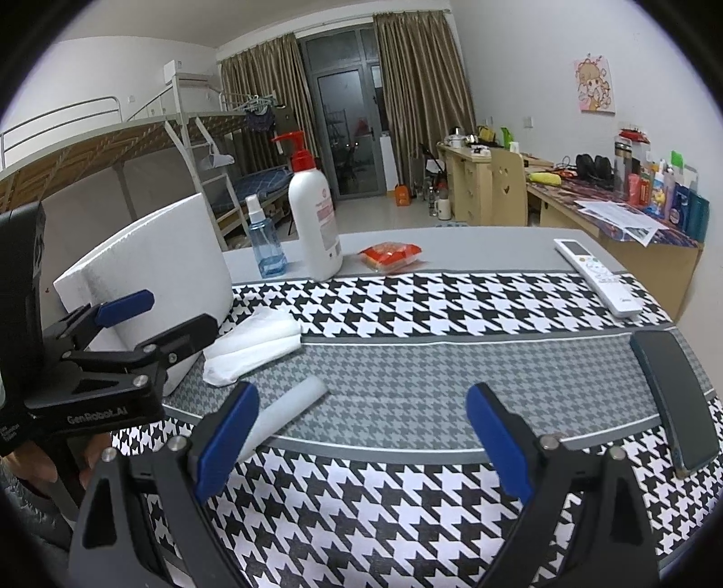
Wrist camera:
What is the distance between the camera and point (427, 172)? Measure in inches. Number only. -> 110.6
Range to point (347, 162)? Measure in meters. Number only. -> 3.553
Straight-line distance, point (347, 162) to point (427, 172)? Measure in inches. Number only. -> 51.7
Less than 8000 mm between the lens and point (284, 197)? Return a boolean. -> true
